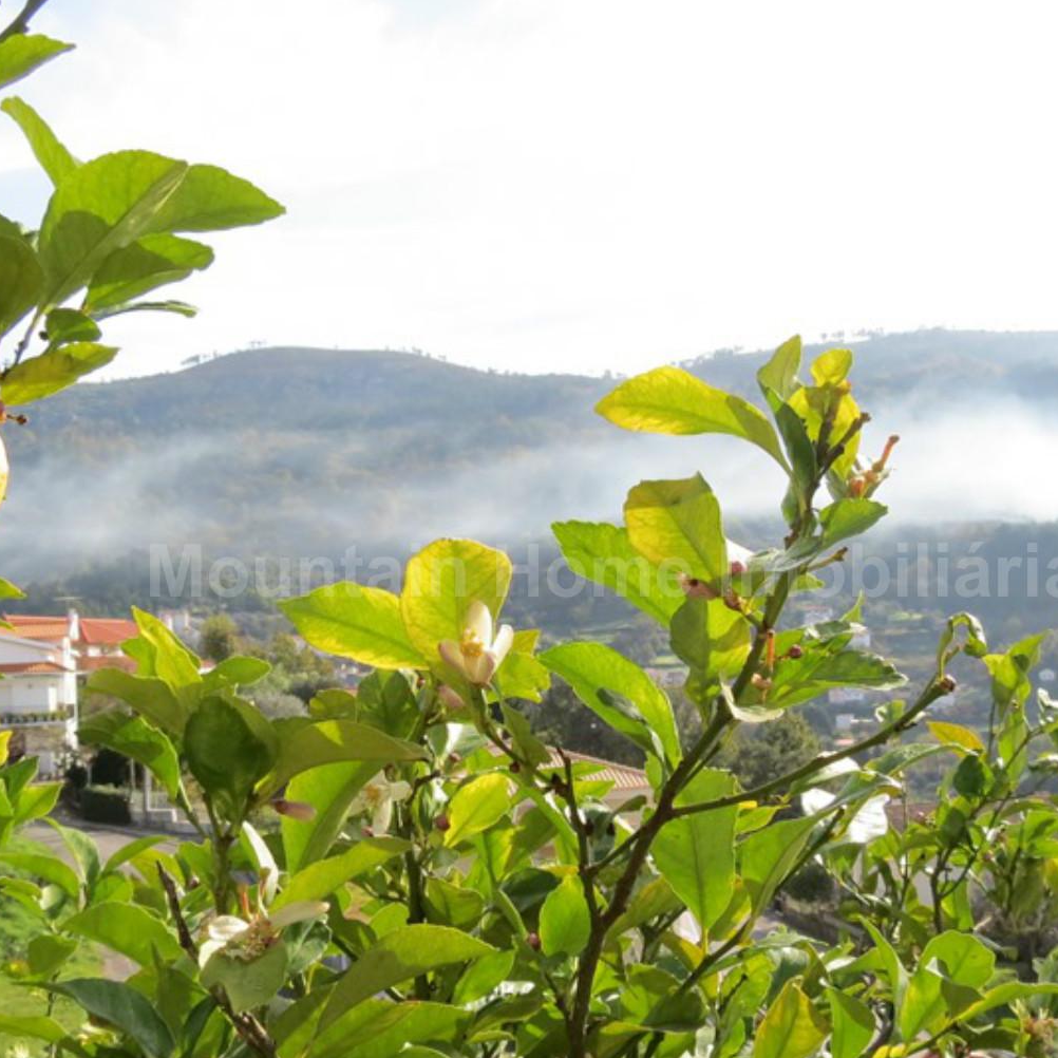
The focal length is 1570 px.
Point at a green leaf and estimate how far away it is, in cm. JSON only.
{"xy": [686, 410], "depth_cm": 66.9}
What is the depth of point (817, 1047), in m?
0.689
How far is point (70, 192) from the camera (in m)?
0.660
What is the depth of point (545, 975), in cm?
67.8
